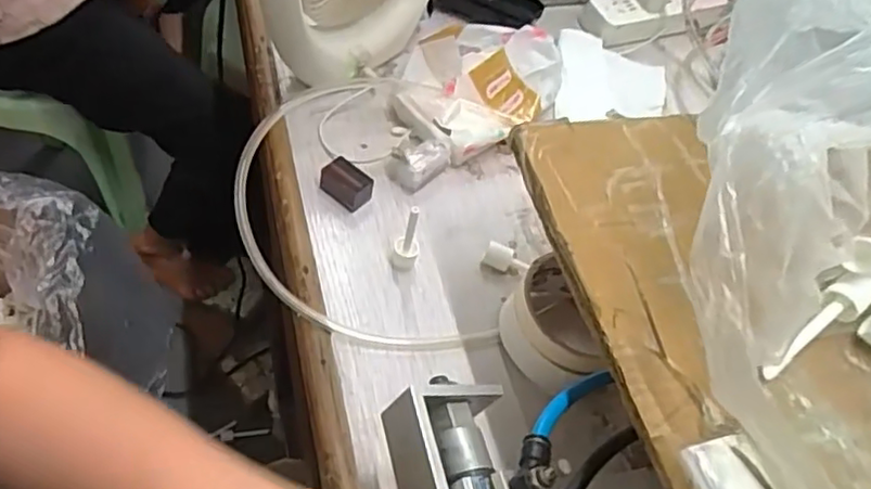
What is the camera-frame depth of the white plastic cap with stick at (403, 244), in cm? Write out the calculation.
Edges: (418, 207), (398, 270)
Real size parallel to the image plane: about 4.8 cm
Apparent size = sqrt((418 - 398)^2 + (270 - 207)^2) = 66 px
Focal length: about 670 px
Depth = focal length * real size / apparent size = 670 * 4.8 / 66 = 48.7 cm
